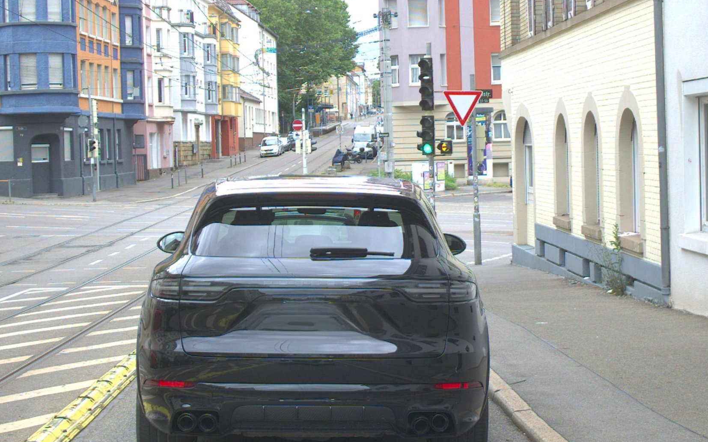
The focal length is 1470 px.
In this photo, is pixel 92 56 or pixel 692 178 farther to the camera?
pixel 92 56

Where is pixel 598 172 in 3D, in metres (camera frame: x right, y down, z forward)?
(3.79, -0.75, 22.81)

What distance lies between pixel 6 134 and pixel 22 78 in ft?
9.59

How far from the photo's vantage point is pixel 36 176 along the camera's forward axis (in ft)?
236

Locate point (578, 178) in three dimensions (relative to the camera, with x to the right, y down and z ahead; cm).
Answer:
(390, -73, 2550)

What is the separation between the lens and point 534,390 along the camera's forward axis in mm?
11199

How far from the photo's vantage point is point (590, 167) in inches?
923

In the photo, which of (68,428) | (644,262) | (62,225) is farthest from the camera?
(62,225)

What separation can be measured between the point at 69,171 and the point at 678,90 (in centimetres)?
5875

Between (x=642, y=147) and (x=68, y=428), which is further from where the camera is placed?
(x=642, y=147)

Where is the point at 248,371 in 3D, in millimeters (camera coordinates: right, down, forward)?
(-533, 755, 7410)

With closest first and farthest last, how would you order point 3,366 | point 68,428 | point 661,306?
point 68,428, point 3,366, point 661,306

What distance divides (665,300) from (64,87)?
56.0m

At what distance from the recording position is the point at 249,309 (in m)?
7.48

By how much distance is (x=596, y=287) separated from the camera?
22211 mm

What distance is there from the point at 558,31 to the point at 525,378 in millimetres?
14936

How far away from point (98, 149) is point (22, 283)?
52.6m

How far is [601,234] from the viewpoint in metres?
22.5

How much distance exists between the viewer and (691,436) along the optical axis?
8830 millimetres

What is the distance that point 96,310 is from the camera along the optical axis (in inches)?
797

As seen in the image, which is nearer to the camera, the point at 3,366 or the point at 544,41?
the point at 3,366

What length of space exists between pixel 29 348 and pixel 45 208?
44.4 metres

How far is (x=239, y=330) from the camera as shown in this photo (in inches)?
294
